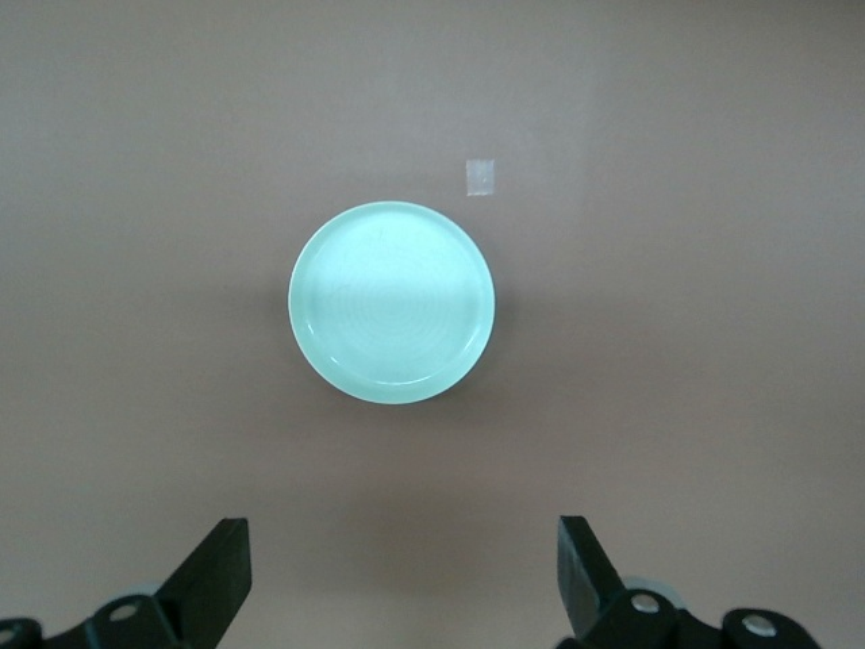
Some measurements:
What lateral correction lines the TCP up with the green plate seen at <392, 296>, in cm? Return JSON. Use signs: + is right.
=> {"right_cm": -3.1}
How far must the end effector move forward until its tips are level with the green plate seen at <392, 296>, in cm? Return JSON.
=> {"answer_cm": 32.3}
